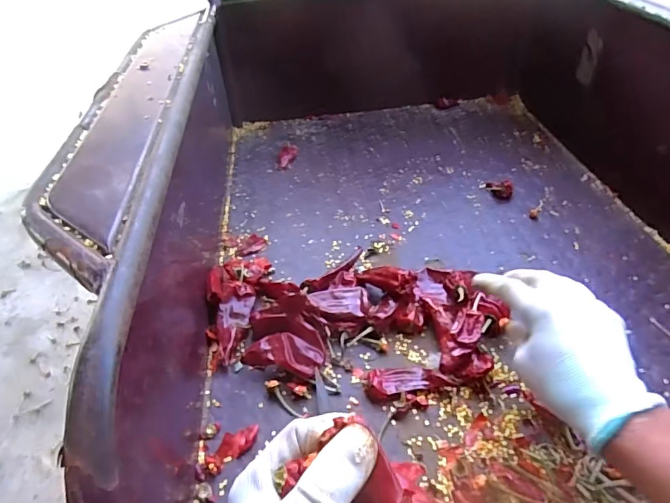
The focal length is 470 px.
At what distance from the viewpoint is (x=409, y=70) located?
0.907 meters

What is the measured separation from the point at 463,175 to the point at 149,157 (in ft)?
1.634

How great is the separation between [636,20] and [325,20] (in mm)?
486

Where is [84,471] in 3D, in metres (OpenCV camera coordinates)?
(-0.106, 0.093, 0.195)

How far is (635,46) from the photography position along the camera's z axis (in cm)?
56.4

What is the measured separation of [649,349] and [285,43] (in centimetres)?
71.3

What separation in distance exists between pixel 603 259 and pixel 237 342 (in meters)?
0.427

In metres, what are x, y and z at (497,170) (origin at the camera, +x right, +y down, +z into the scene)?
(0.242, -0.121, 0.724)

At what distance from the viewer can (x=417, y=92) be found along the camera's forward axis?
923mm

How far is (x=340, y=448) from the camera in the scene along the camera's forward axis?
0.228 m

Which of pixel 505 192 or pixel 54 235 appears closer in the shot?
pixel 54 235

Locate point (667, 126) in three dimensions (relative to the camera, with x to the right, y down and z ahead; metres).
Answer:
(0.371, -0.139, 0.552)

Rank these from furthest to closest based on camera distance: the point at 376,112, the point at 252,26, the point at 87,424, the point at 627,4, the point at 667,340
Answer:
the point at 376,112, the point at 252,26, the point at 627,4, the point at 667,340, the point at 87,424

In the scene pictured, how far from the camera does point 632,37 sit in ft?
1.855

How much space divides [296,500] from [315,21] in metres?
0.817

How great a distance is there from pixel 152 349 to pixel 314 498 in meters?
0.314

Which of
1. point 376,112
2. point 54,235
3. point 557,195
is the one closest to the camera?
point 54,235

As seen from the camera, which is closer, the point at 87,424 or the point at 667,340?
the point at 87,424

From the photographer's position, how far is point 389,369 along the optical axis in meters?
0.462

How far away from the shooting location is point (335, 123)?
87.5 centimetres

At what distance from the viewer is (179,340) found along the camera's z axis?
0.499m

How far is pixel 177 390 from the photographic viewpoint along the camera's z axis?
0.456 metres

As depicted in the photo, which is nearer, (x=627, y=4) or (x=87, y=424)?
(x=87, y=424)
